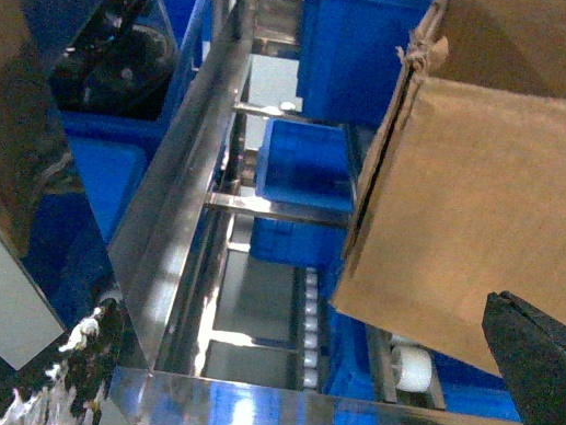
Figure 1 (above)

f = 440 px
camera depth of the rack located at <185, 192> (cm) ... 47.0
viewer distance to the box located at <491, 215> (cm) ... 24.0
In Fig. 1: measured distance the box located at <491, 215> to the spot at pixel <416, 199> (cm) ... 3.9
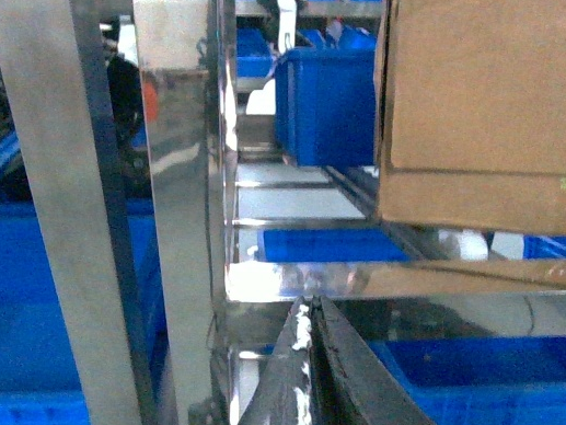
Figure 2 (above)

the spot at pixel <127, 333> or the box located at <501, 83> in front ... spot at pixel <127, 333>
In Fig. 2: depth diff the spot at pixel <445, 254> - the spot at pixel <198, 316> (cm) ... 8.2
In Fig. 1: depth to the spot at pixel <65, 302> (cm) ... 15.1
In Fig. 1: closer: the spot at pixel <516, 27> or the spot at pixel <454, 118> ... spot at pixel <454, 118>
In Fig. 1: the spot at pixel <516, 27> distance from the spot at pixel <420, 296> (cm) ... 30.9
